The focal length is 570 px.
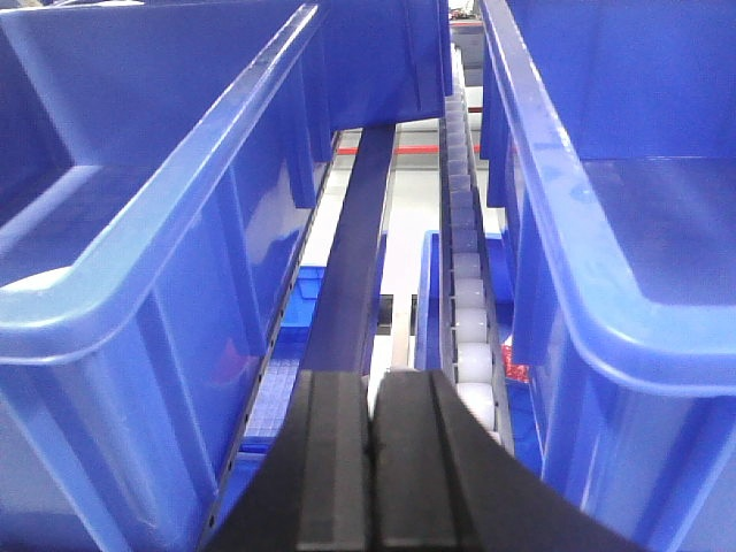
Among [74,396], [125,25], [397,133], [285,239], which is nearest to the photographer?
[74,396]

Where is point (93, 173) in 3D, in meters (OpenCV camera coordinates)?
(-0.305, -0.093, 0.639)

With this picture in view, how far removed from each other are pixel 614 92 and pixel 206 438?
1.555 feet

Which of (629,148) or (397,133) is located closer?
(629,148)

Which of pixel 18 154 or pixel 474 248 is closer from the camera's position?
pixel 474 248

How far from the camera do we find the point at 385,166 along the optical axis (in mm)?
576

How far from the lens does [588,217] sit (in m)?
0.189

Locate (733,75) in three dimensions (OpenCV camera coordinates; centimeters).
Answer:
(33.3, -16.4, 52.0)

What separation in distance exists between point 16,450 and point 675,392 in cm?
22.6

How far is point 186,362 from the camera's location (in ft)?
0.832

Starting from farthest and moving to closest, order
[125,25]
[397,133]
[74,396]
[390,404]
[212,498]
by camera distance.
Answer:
[397,133], [125,25], [212,498], [74,396], [390,404]

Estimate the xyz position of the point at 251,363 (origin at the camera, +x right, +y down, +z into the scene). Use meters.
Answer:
(-0.073, 0.068, 0.359)

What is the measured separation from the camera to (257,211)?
358mm

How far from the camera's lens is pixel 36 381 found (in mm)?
195

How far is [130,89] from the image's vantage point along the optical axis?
59.9cm

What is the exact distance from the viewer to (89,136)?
637mm

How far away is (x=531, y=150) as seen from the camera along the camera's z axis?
233mm

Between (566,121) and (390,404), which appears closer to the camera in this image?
(390,404)

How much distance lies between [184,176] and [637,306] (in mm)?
175

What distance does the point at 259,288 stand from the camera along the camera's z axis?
1.216 feet

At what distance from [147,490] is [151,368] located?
0.052m

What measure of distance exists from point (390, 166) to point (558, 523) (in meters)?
0.530

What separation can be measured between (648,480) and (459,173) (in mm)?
404
